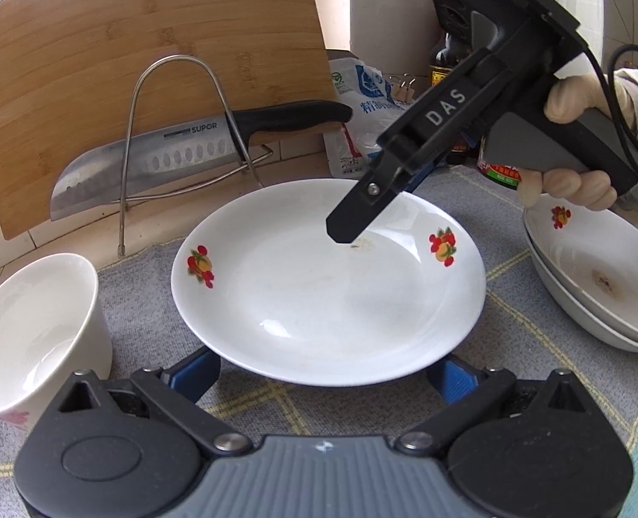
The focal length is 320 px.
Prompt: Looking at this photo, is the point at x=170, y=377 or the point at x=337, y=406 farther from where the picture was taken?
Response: I'd go with the point at x=337, y=406.

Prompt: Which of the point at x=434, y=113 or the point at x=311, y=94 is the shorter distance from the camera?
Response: The point at x=434, y=113 is closer.

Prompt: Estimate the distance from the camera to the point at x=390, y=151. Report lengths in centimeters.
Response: Depth: 11.1 centimetres.

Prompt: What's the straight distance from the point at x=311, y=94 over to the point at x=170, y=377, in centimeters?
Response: Around 29.6 centimetres, point to point.

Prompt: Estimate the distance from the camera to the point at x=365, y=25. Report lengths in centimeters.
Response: Approximately 33.7 centimetres.

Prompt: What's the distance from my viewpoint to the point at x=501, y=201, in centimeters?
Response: Approximately 30.1 centimetres.

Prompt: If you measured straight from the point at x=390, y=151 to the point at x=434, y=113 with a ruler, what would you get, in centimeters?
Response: Looks like 2.3 centimetres.

